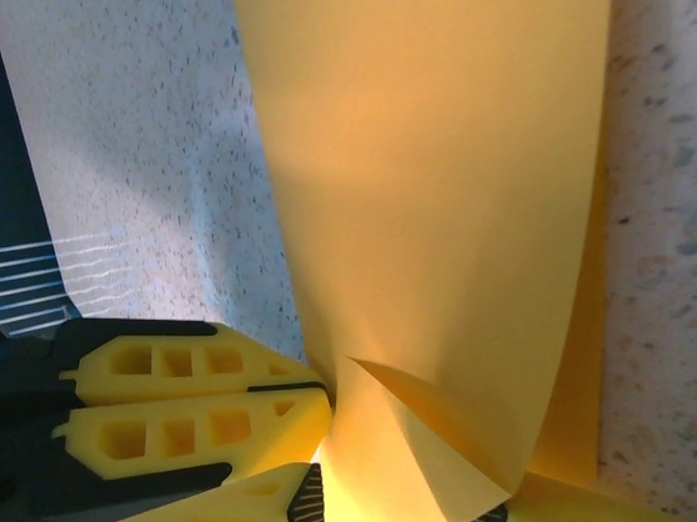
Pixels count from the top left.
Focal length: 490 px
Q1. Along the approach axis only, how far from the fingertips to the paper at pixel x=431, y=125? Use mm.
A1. 26 mm forward.

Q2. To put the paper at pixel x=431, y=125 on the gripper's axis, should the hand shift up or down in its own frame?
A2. Up.

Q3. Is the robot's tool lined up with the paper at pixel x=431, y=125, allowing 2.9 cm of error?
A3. no

